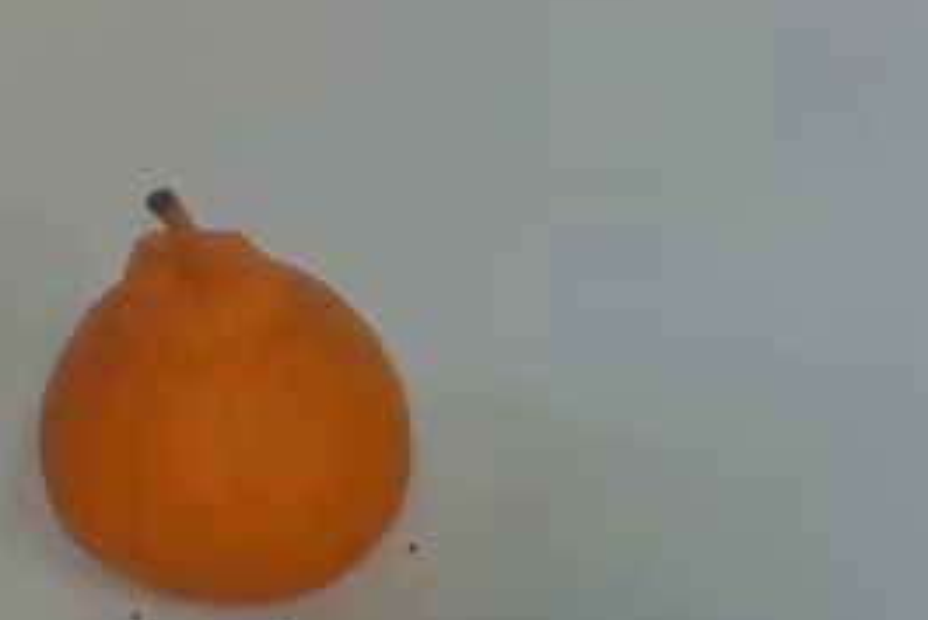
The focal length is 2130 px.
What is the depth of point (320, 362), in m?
0.44
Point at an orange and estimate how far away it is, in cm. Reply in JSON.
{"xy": [225, 429], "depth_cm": 43.4}
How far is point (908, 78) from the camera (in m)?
0.62
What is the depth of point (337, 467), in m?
0.45
